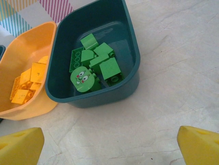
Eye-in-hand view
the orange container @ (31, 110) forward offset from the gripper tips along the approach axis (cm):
12.9
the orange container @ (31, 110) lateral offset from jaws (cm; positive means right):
-14.3
